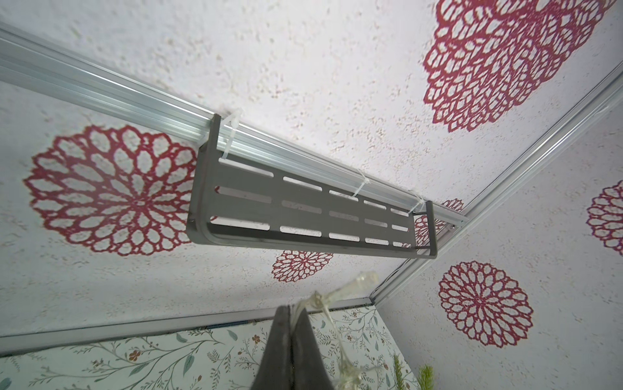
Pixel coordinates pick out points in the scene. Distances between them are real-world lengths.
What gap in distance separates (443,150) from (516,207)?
35.7cm

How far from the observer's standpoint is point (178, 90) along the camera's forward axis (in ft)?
0.768

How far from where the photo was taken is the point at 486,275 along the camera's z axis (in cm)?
62.5

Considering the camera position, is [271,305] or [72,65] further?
[271,305]

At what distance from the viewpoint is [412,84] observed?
12.43 inches

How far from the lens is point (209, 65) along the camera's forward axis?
0.233 metres

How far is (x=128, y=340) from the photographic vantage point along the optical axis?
0.394m

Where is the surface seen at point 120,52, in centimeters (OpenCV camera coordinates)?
(-16.3, -12.3, 20.2)

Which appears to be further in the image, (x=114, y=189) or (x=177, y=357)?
(x=177, y=357)

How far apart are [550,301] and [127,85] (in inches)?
35.60

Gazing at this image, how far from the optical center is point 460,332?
65.4 cm

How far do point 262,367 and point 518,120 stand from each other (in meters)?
0.669

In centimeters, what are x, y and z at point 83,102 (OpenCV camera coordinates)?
(-20.2, -8.1, 20.6)

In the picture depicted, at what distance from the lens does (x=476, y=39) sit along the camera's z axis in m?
0.306

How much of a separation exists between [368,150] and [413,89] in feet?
0.339

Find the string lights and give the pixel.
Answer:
(317, 302)

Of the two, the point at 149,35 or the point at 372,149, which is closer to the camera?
the point at 149,35

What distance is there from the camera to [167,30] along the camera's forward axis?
0.204 meters
